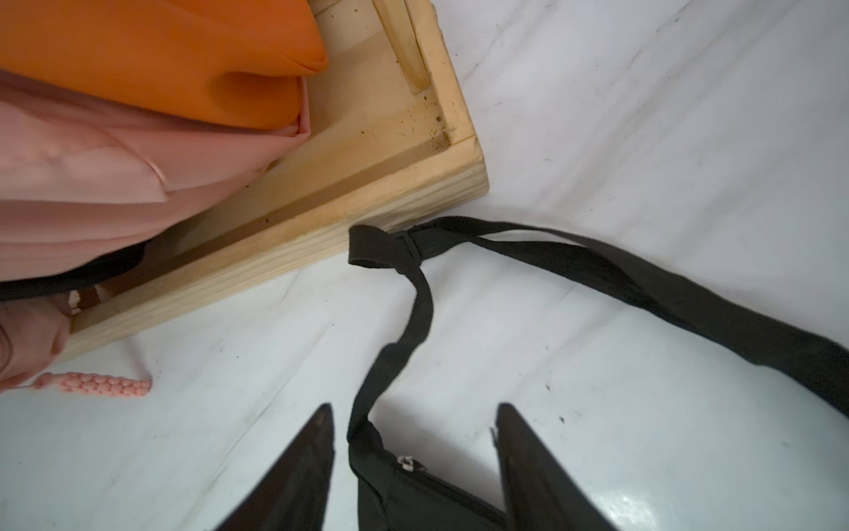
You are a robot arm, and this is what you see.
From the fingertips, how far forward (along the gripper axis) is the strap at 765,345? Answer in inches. 2 in.
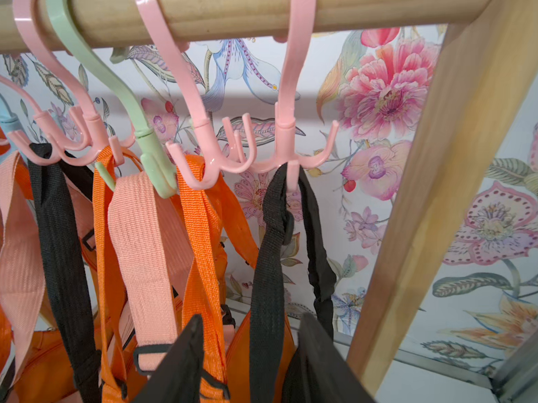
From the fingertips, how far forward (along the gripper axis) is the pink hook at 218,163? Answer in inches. 3 in.
